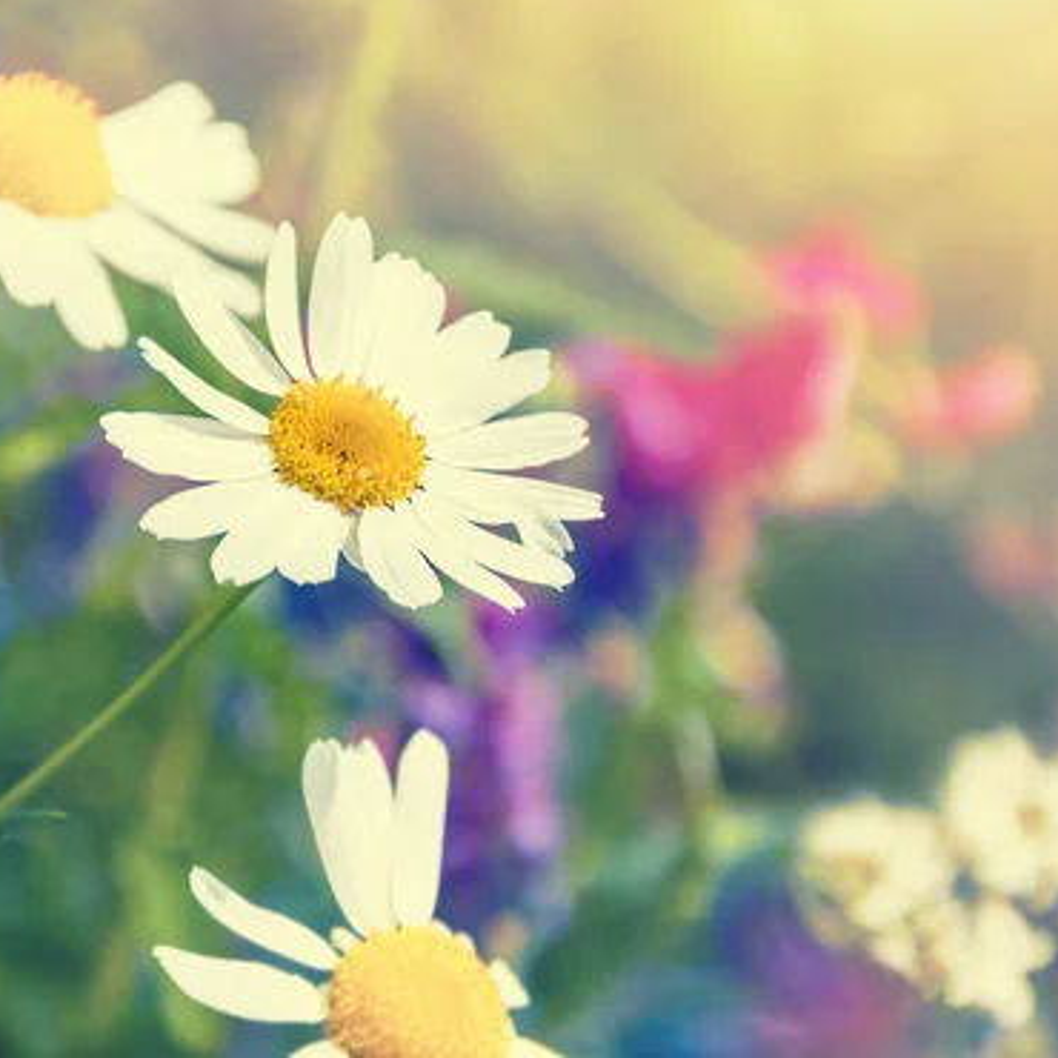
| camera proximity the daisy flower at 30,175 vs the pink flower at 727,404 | the daisy flower |
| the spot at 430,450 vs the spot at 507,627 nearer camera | the spot at 430,450 |
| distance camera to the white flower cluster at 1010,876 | 34.7 cm |
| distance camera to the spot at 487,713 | 38.5 cm |
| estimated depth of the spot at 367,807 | 26.7 cm |
